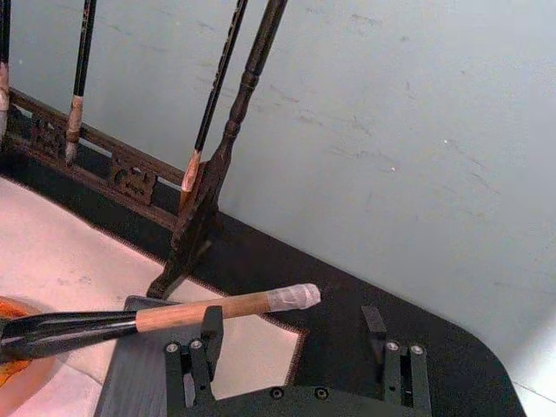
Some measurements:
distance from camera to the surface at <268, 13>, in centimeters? about 23.9 centimeters
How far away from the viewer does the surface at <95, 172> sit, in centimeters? about 47.1 centimeters
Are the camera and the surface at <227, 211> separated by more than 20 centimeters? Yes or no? yes
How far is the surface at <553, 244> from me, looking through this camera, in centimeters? about 39.4 centimeters
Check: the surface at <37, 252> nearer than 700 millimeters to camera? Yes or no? yes
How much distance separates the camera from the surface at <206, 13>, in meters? about 0.408 meters
